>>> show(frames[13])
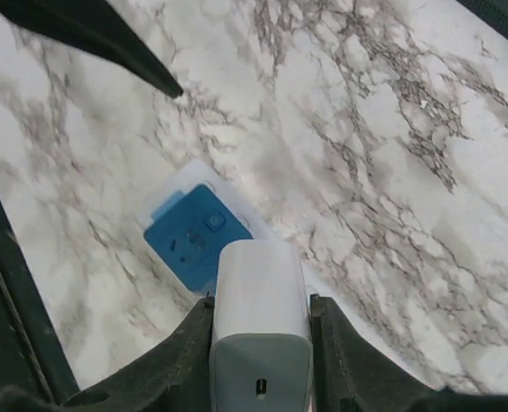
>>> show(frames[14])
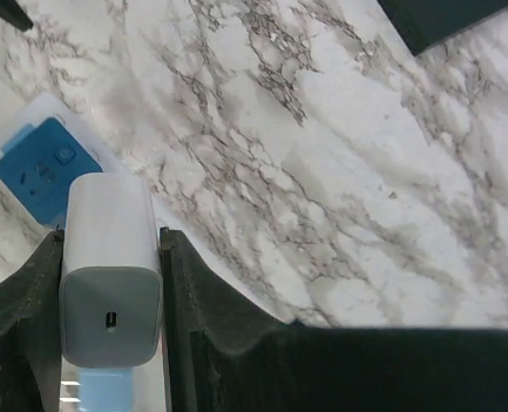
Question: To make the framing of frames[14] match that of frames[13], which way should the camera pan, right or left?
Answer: Left.

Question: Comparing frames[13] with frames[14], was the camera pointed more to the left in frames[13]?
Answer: Yes.

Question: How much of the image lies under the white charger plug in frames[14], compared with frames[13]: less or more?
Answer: More.

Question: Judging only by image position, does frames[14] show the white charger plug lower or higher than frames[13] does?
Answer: Higher.

